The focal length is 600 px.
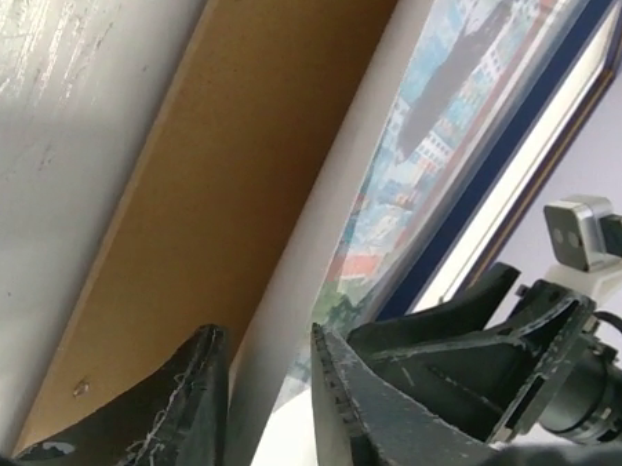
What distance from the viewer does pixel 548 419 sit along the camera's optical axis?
1.133 ft

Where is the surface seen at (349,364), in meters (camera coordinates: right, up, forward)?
(0.007, -0.025, 0.111)

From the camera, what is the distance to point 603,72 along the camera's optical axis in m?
0.760

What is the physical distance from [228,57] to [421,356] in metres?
0.229

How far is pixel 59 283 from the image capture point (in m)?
0.128

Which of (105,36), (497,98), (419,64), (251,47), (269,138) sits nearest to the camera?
(105,36)

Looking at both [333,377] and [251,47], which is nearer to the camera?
[333,377]

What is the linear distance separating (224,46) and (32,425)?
0.102m

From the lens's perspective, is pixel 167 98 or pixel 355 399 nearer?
pixel 355 399

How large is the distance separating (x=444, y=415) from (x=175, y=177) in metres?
0.243

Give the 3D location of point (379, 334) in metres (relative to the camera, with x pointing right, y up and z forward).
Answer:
(0.041, -0.061, 0.363)

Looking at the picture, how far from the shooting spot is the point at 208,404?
10.2cm

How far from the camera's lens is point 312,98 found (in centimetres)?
17.4

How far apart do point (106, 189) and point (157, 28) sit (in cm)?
3.5

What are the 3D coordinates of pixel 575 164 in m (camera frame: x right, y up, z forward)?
(0.372, 0.095, 0.869)

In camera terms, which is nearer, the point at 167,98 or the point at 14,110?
the point at 14,110

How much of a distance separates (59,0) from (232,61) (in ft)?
0.153

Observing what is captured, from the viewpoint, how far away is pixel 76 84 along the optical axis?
104 millimetres

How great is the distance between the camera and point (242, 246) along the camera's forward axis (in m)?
0.184

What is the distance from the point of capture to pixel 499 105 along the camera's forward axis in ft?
1.264

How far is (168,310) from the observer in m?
0.167

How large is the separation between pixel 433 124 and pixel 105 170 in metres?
0.196

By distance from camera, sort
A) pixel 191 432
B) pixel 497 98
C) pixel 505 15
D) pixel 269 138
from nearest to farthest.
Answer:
pixel 191 432 < pixel 269 138 < pixel 505 15 < pixel 497 98
